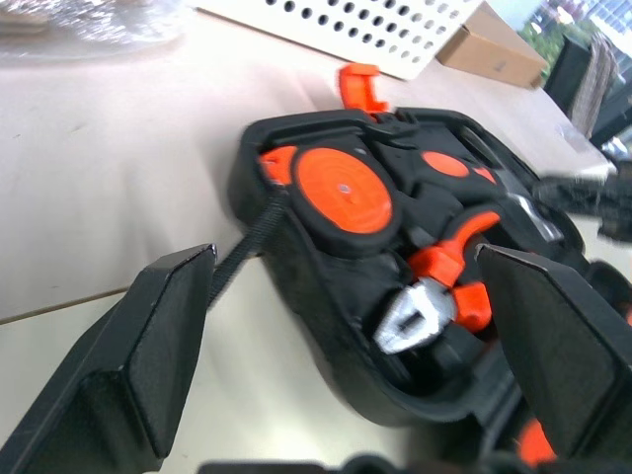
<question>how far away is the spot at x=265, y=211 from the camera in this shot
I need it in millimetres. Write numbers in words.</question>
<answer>One hundred forty-nine millimetres.</answer>
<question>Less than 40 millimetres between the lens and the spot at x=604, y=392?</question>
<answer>No.</answer>
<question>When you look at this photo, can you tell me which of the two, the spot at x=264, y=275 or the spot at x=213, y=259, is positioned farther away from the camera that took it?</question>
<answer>The spot at x=264, y=275.</answer>
